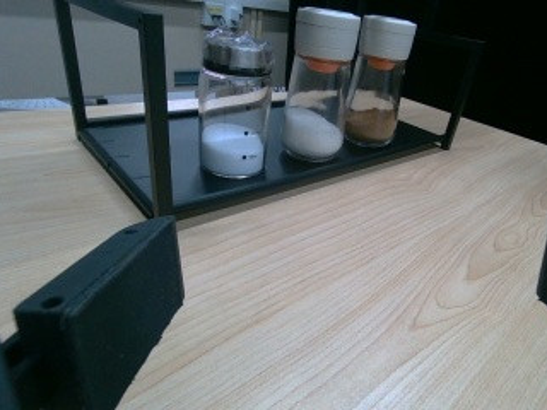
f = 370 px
Query: The metal lid at <238, 55>, length end to end? I need it in millimetres. Format: JSON
Result: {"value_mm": 54}
Query: What's the real length of the shaker at <235, 81>, longest dimension? I need it in millimetres. Format: JSON
Result: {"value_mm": 119}
Query: checking depth order, the metal lid at <238, 55> or the white lid at <329, 28> nearer the camera? Format: JSON
Result: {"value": "metal lid"}
Query: From the metal lid at <238, 55>, how far is the shaker at <235, 81>? I need it in millimetres. Format: JSON
Result: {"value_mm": 21}
